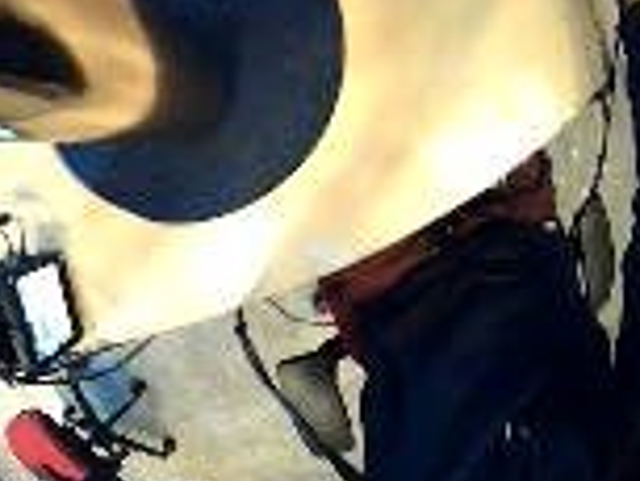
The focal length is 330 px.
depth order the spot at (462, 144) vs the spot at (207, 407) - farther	the spot at (207, 407)
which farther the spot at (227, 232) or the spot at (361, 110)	the spot at (227, 232)
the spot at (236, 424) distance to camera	63 inches
